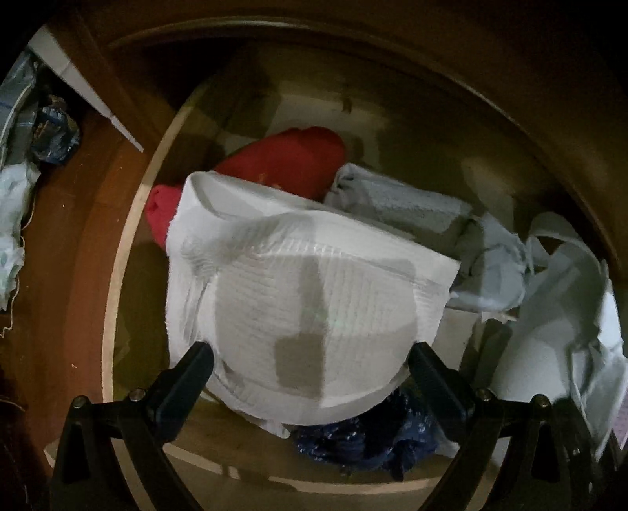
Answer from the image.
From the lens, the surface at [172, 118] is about 0.112m away.
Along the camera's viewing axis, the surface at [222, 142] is 0.160m out.
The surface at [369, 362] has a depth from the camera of 0.097m.
